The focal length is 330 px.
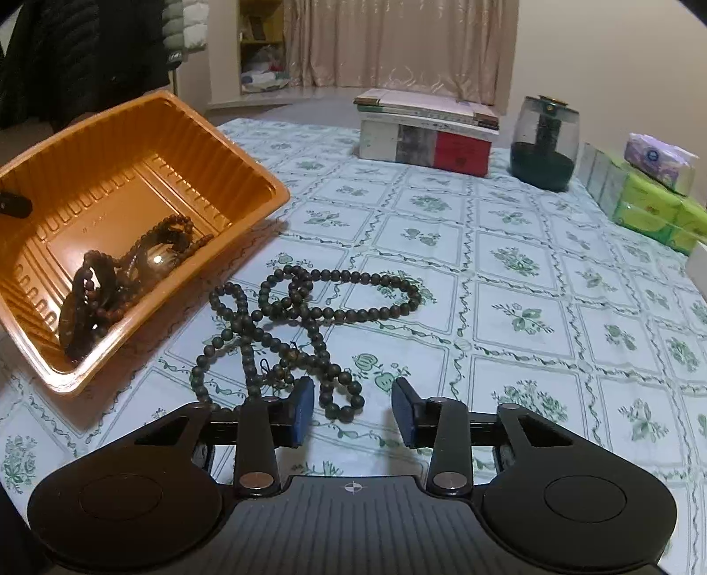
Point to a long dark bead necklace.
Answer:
(309, 309)

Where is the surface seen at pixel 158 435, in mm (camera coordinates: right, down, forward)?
(-51, 34, 70)

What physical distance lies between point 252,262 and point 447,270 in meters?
0.17

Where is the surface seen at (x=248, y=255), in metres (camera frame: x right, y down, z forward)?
(-0.095, -0.044, 0.284)

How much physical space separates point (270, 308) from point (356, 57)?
6.896 ft

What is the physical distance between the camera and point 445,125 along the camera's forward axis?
0.44 meters

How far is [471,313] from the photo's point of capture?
0.24 m

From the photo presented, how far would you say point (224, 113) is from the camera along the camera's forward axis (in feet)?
4.63

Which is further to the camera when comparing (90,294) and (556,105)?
(556,105)

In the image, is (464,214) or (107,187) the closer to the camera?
(107,187)

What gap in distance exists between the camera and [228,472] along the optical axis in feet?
0.45

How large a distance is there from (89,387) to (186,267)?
0.371 feet

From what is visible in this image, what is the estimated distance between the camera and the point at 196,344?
0.677 ft

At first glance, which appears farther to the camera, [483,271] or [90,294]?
[483,271]

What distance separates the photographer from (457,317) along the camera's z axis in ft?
0.77

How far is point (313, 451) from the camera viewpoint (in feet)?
0.52

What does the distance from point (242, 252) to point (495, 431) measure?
264 mm

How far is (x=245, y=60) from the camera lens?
1.58m
